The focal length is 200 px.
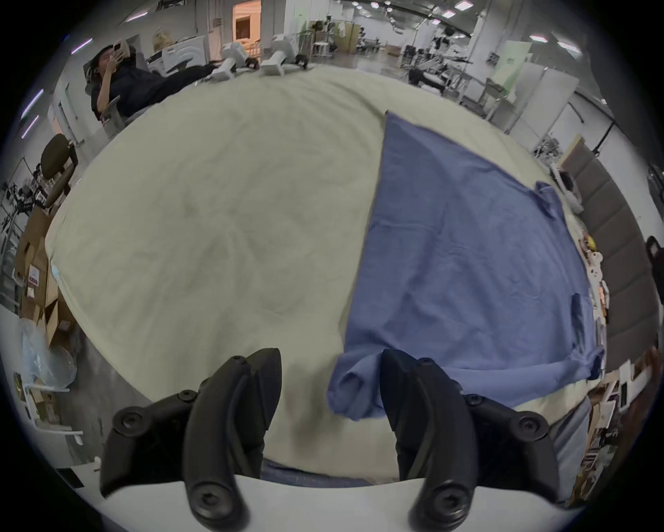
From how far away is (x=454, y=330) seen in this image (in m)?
0.146

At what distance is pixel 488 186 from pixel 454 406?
14.27 inches

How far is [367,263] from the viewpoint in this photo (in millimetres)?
162

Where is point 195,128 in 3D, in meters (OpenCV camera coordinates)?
(-0.252, -0.256, 0.245)

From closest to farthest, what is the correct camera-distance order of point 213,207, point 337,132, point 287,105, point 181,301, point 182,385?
point 182,385 < point 181,301 < point 213,207 < point 337,132 < point 287,105

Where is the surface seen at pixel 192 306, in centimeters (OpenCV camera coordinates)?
(-11.0, 3.1, 12.8)

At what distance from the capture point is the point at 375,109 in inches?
12.56

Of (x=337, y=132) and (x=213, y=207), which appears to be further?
(x=337, y=132)

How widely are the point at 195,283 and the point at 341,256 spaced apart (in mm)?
124

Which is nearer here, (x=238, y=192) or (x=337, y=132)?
(x=238, y=192)

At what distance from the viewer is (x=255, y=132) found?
236mm

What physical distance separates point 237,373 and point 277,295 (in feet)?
0.244

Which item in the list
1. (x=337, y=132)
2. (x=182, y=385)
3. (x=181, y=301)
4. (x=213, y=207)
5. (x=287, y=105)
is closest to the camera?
(x=182, y=385)

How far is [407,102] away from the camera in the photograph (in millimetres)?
398

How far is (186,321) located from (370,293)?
0.487 ft

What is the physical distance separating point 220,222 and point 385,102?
0.476 metres

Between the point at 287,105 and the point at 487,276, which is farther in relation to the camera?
the point at 287,105

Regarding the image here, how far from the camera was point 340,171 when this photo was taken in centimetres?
20.5

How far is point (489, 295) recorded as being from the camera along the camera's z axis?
163 mm

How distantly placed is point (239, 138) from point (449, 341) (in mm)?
354

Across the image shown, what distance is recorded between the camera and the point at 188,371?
107 millimetres

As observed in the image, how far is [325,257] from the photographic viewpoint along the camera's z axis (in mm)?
159

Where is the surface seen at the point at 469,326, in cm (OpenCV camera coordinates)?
(12.8, 5.6, 14.9)
